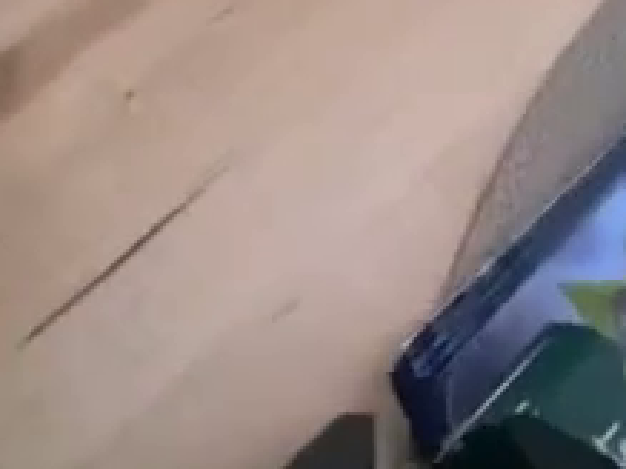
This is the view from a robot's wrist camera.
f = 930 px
<question>From where this photo was taken, how far away is the spot at pixel <581, 155>?</question>
<answer>~13.3 centimeters</answer>
<question>Let me know the depth of the spot at pixel <35, 152>.</question>
<answer>~11.4 centimeters</answer>
<question>What's the depth to the spot at pixel <341, 416>?</question>
<answer>~10.3 centimeters</answer>
